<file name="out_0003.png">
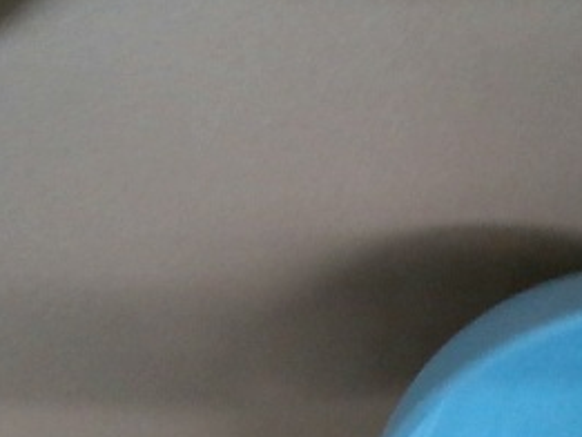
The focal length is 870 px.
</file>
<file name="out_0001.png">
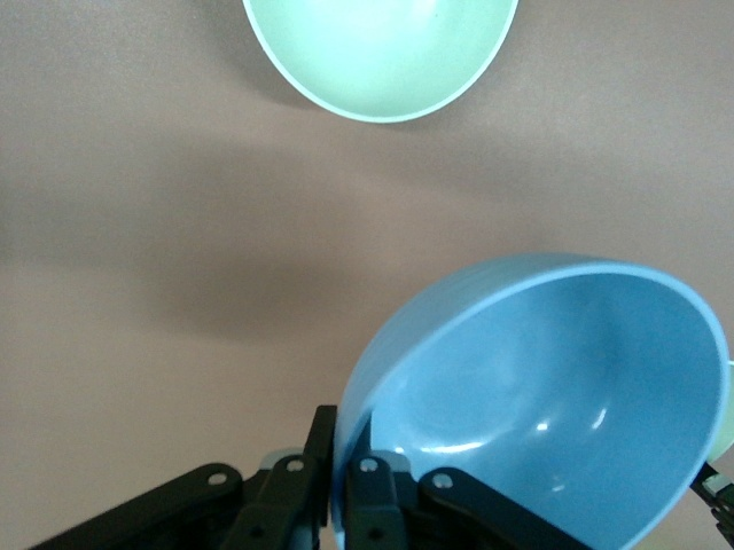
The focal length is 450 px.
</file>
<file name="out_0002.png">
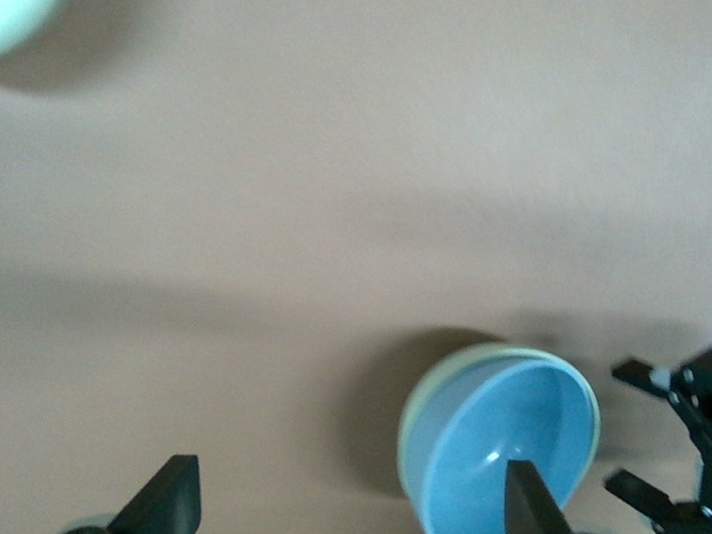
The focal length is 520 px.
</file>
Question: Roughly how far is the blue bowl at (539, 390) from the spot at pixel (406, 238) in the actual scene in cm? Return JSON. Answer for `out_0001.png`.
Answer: {"value_cm": 15.9}

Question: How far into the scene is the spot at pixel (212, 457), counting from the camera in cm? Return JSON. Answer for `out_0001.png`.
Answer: {"value_cm": 37.7}

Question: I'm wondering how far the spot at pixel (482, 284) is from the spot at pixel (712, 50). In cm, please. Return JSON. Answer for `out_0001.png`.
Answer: {"value_cm": 30.9}

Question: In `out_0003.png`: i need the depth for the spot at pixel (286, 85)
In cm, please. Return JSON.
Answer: {"value_cm": 21.1}

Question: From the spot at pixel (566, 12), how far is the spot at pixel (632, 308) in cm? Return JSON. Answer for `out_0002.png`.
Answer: {"value_cm": 20.6}

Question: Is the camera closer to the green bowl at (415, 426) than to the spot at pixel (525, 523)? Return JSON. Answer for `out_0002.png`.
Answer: {"value": false}

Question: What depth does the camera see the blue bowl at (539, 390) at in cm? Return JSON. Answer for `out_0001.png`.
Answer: {"value_cm": 19.0}

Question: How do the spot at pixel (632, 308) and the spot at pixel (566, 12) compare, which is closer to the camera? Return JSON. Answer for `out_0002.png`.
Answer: {"value": "spot at pixel (566, 12)"}

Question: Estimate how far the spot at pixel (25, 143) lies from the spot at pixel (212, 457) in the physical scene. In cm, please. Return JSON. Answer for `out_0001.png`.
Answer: {"value_cm": 26.9}

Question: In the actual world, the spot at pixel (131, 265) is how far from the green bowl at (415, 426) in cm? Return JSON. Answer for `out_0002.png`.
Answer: {"value_cm": 19.4}

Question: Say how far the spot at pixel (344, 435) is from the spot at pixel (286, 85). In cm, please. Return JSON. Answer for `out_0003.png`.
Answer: {"value_cm": 10.2}

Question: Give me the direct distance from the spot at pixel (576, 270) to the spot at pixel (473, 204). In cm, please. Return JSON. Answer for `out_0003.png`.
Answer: {"value_cm": 3.4}

